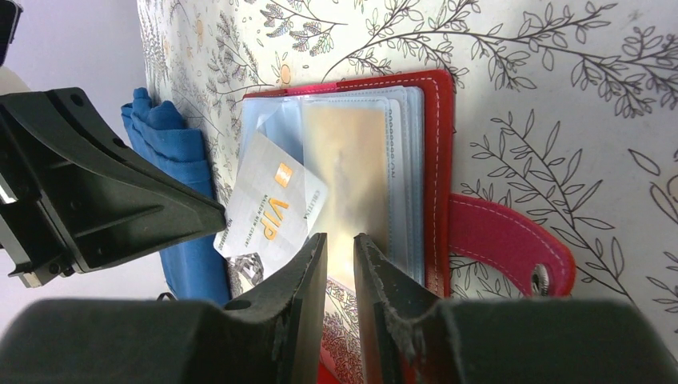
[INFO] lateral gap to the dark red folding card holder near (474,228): 45 mm right
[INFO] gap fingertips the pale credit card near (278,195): 49 mm
